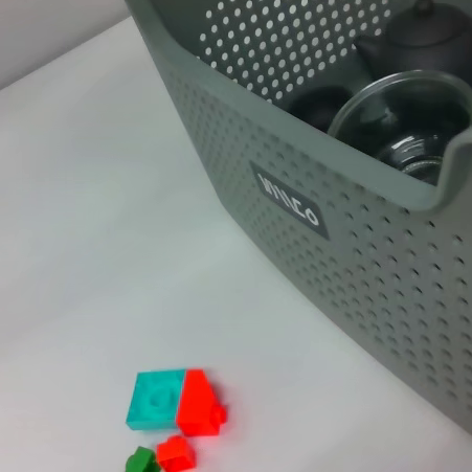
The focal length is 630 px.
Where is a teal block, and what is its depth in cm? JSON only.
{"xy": [157, 394], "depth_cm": 34.5}
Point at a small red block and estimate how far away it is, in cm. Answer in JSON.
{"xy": [201, 414], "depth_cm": 32.1}
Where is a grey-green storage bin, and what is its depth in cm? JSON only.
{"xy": [426, 272], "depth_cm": 21.5}
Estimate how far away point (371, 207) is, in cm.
21.9
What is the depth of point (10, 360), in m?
0.416
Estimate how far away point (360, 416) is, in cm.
30.7
